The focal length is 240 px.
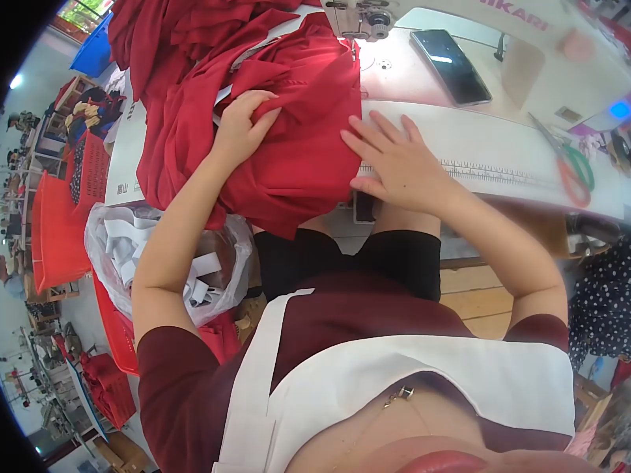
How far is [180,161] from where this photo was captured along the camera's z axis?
1.016ft

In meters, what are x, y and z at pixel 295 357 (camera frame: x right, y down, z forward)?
(-0.018, 0.094, 0.174)

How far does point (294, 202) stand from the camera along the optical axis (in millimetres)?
353

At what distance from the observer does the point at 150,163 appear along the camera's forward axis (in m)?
0.333

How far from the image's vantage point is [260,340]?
0.632 ft

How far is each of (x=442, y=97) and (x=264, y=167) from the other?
273 millimetres

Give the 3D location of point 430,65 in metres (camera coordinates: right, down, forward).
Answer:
(0.164, -0.267, 0.270)

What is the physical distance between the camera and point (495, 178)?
262 millimetres

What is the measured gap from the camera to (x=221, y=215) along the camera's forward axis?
363 mm

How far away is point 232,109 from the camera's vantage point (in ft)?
0.891

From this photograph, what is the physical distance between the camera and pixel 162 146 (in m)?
0.330

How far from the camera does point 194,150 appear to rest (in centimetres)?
30.0

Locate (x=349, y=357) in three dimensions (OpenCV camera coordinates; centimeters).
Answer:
(2.3, 8.8, 15.9)
